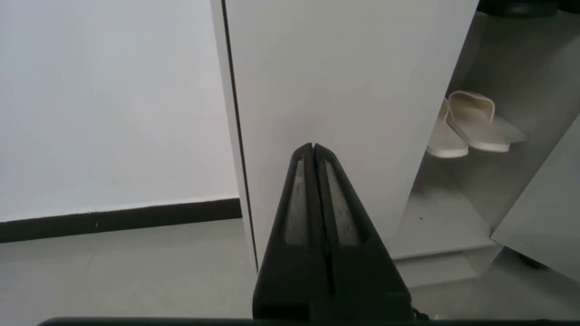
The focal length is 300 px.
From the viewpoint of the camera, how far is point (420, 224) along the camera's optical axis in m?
0.555

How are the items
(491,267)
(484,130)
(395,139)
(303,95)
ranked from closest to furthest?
(303,95)
(395,139)
(484,130)
(491,267)

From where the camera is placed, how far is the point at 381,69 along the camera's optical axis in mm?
267

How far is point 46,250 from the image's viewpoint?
647 millimetres

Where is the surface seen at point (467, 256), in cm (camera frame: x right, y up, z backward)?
(36.7, -18.8, -60.9)

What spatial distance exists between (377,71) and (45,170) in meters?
0.638

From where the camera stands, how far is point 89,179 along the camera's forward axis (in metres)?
0.598

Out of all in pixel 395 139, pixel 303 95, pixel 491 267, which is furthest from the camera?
pixel 491 267

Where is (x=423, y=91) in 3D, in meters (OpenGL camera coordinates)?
(0.132, 0.073, -0.292)

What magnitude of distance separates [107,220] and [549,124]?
0.834 m

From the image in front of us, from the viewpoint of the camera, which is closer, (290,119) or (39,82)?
(290,119)

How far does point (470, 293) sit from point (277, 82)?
599 millimetres

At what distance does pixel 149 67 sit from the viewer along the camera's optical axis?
18.84 inches

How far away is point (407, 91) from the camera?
0.288 meters

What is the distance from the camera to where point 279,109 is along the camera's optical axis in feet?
0.889

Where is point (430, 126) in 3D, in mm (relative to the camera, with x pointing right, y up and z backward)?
(154, 43, -322)

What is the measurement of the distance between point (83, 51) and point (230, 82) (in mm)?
355

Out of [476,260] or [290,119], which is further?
[476,260]

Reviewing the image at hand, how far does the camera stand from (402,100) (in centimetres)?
29.3

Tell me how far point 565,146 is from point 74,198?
856mm

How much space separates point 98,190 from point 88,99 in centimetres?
21.3

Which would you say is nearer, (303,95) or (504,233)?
(303,95)

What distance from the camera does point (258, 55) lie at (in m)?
0.236
